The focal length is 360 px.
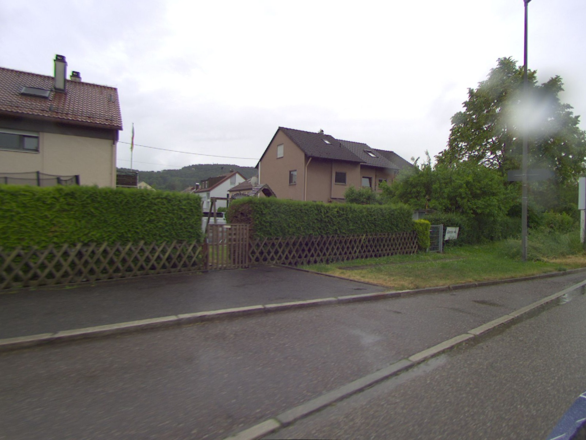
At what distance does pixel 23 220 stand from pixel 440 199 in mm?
14866

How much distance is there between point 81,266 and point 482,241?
16163 mm

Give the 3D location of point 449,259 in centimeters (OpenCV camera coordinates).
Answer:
(479, 117, 1101)

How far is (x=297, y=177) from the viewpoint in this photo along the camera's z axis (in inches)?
1279

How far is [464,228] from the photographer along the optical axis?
49.0 ft

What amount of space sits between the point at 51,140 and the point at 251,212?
14327 mm

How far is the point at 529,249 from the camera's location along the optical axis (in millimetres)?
11335

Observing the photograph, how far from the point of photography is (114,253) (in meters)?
6.88

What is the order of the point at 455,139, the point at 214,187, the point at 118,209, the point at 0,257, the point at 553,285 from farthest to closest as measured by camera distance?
the point at 214,187, the point at 455,139, the point at 553,285, the point at 118,209, the point at 0,257

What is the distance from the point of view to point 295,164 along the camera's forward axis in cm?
3291

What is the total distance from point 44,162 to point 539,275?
2046cm

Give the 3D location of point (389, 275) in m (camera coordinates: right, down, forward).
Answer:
(2.17, 1.19, 8.14)

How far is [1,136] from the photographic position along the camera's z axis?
56.2ft

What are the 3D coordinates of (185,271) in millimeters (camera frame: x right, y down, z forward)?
(-2228, 1030, 7618)

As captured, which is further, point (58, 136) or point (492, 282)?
point (58, 136)

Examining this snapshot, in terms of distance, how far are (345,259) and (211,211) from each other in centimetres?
600

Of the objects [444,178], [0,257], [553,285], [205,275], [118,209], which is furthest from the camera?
[444,178]

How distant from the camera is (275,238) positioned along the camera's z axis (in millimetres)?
9188

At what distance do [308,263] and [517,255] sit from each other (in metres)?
7.66

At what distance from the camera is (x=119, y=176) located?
22.2 meters

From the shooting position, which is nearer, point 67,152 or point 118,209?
point 118,209

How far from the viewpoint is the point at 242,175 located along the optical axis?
70.9m

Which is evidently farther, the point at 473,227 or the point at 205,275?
the point at 473,227
